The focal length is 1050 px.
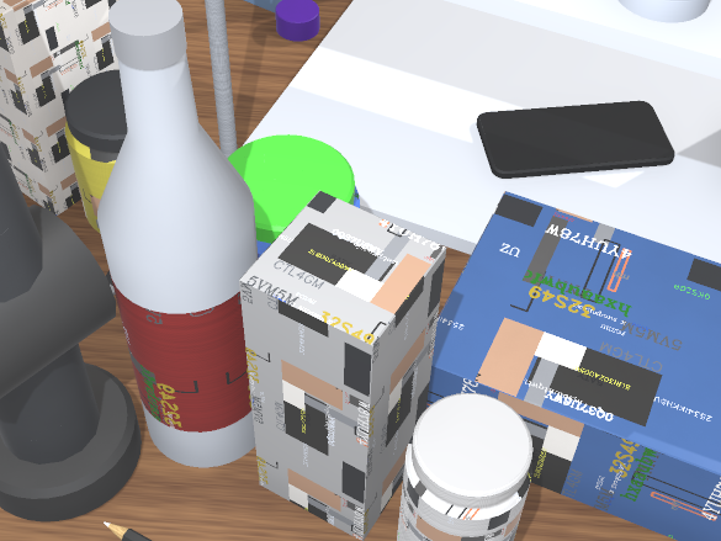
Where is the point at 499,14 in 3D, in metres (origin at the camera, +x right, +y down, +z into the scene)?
(0.080, -0.148, 0.605)

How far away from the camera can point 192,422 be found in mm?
604

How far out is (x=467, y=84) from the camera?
2.838ft

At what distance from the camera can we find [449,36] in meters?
0.906

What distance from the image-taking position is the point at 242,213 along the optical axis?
515mm

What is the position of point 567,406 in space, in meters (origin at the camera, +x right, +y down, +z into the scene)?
(0.115, 0.075, 0.581)

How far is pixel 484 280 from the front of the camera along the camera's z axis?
639mm

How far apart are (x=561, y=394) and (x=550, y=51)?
40.7 centimetres

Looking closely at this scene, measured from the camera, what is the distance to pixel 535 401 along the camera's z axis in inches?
22.94

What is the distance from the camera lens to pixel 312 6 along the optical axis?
3.005 ft

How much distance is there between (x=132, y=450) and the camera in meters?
0.625
